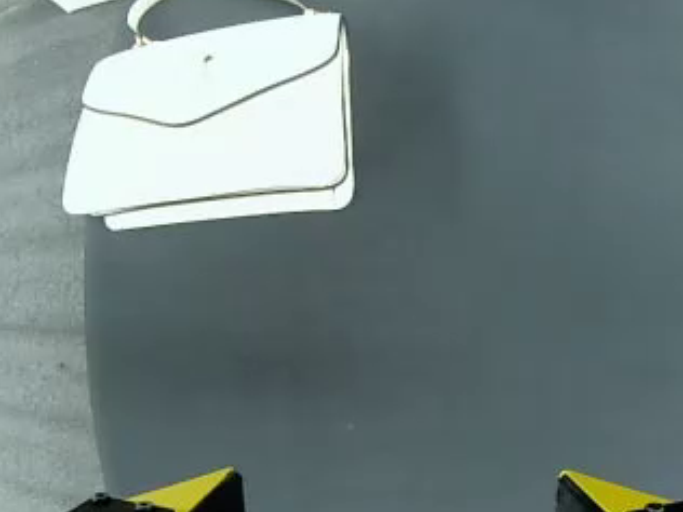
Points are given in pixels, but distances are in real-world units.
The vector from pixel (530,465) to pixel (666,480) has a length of 12.9 centimetres.
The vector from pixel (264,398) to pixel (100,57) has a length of 35.5 centimetres.
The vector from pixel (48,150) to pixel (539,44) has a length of 44.3 centimetres.
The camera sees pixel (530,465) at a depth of 28.7 centimetres.
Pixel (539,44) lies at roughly 32.0 centimetres from the camera.
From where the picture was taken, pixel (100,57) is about 37.2 centimetres away.
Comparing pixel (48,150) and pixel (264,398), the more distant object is pixel (48,150).
